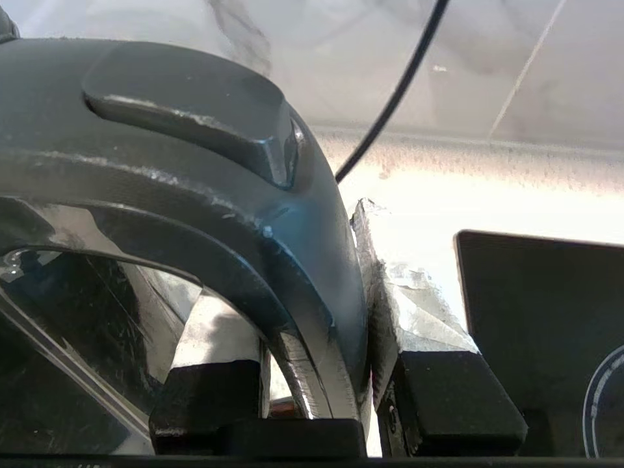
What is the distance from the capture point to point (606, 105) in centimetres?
34.9

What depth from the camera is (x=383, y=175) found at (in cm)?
40.6

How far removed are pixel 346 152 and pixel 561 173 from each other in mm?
199

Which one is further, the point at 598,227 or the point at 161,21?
the point at 598,227

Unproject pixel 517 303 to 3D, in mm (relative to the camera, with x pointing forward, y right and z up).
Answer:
(366, 170, -58)

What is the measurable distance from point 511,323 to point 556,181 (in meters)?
0.15

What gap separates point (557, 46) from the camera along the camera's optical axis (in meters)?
0.31

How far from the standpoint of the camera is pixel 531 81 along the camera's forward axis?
0.33 m

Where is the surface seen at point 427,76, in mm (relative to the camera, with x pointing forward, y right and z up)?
(327, 86, 119)

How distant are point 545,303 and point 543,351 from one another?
0.04 metres

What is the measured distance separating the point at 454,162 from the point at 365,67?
130 millimetres

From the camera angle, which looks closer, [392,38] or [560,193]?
[392,38]

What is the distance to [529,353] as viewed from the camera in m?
0.34

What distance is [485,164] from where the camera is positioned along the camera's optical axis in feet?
1.31

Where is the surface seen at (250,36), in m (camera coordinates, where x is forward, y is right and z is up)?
(0.302, -0.045, 0.143)

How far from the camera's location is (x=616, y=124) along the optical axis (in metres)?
0.36

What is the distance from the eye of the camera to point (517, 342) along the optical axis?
346mm

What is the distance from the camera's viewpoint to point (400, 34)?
30.1 cm

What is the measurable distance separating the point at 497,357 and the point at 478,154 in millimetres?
175

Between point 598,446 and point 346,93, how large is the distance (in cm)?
31.2
